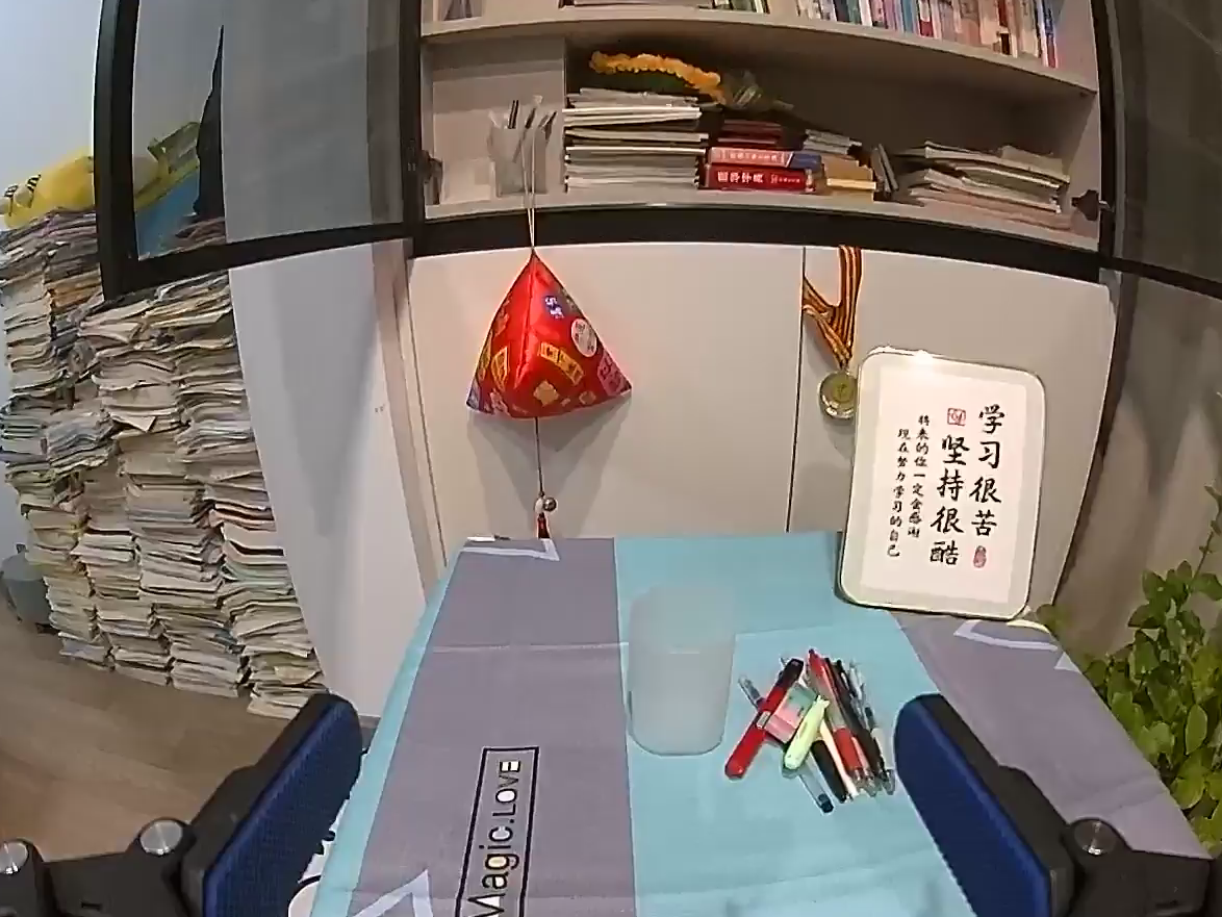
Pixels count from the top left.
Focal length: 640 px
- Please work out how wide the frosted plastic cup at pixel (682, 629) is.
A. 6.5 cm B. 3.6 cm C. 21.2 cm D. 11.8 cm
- A. 6.5 cm
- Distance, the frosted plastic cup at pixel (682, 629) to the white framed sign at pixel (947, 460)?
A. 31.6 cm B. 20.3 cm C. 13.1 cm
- A. 31.6 cm
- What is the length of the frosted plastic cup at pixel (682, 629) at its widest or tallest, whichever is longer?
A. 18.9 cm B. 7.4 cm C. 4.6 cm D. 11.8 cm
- D. 11.8 cm
